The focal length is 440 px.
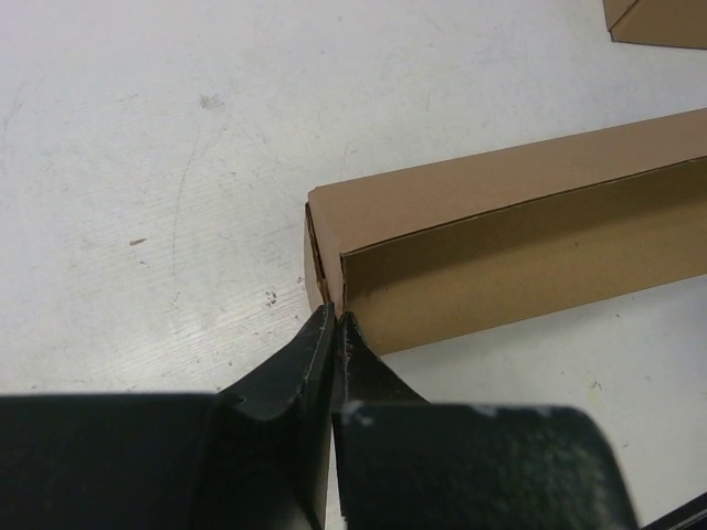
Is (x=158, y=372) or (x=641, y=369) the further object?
(x=641, y=369)

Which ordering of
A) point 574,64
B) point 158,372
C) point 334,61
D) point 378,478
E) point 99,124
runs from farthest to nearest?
point 574,64
point 334,61
point 99,124
point 158,372
point 378,478

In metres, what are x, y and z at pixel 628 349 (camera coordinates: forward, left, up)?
(0.350, -0.226, -0.065)

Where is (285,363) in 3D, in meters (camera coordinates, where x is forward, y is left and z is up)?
(0.095, 0.014, -0.021)

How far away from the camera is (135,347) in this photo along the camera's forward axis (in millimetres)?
316

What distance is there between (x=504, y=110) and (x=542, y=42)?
0.087 m

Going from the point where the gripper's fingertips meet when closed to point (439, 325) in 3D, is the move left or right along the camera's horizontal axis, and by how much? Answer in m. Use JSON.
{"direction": "right", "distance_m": 0.049}

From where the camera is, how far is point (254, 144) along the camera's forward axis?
35.6 centimetres

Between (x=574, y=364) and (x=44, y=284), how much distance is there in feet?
1.349

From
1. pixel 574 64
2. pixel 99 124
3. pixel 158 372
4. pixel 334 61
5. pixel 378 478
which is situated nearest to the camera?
pixel 378 478

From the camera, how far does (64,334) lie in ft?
1.026

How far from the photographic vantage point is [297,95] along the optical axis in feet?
1.209

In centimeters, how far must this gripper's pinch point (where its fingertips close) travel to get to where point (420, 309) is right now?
7.9

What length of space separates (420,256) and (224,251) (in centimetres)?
17.4

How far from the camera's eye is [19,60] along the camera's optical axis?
35.0cm

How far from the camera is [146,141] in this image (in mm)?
347

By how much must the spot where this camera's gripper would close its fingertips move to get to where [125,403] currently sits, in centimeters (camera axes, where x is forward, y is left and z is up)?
(-11.5, 1.3, 0.6)

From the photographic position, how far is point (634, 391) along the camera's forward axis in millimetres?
344

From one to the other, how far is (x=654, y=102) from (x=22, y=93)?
21.73 inches

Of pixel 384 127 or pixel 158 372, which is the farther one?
pixel 384 127

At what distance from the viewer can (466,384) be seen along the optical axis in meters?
0.333

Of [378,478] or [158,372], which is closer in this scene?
[378,478]

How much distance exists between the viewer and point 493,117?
0.383 m

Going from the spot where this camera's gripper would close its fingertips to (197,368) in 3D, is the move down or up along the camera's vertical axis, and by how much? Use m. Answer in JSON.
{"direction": "down", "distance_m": 0.055}

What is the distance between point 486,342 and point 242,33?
33.3 cm

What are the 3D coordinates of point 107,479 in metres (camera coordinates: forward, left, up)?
(0.030, 0.017, -0.015)
